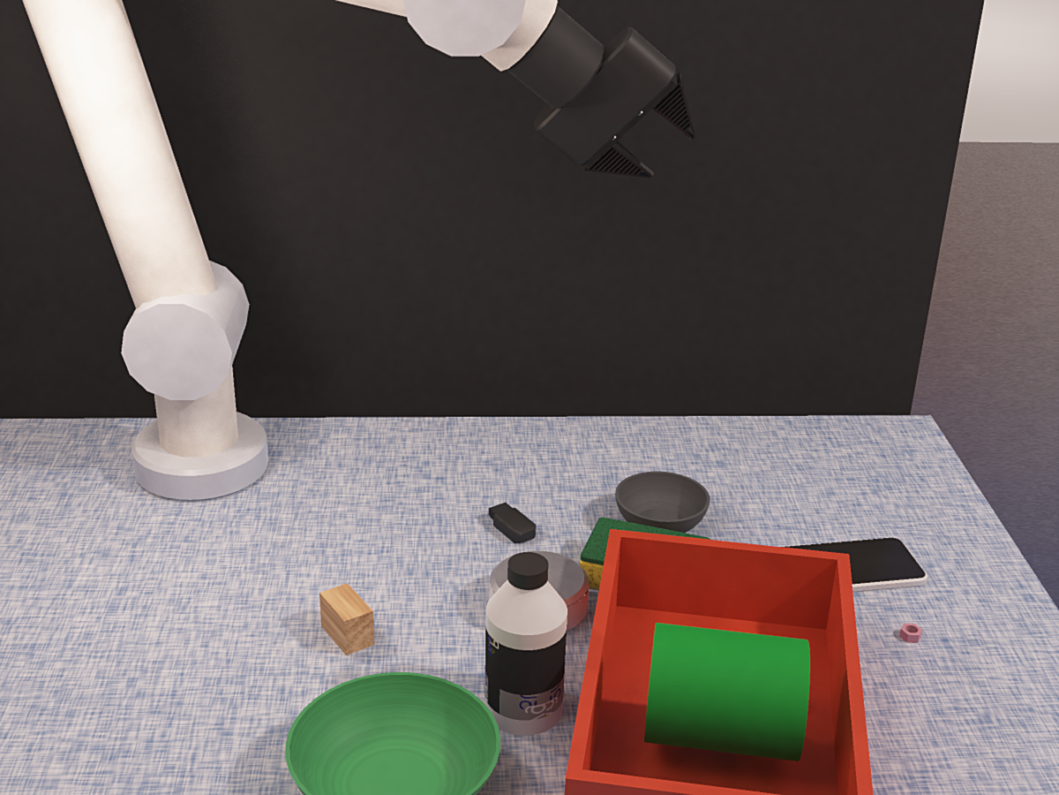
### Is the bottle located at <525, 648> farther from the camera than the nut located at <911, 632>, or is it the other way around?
nut

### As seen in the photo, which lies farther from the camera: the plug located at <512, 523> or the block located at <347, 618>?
plug

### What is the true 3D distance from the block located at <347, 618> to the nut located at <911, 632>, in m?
0.473

